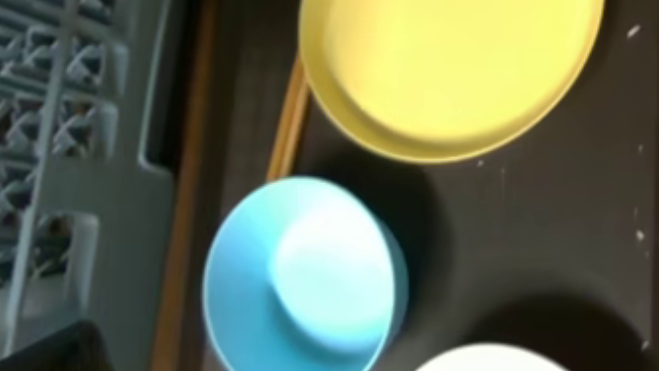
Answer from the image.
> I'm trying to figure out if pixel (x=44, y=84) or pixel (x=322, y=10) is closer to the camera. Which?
pixel (x=322, y=10)
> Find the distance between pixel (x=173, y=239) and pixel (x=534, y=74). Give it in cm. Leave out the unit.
27.0
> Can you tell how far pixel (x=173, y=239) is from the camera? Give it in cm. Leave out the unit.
46.5
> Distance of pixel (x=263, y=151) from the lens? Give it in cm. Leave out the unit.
42.9
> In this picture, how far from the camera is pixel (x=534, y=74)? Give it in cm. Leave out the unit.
33.9
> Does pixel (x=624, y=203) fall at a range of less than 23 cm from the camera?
no
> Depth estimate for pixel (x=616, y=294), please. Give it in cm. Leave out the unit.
31.1
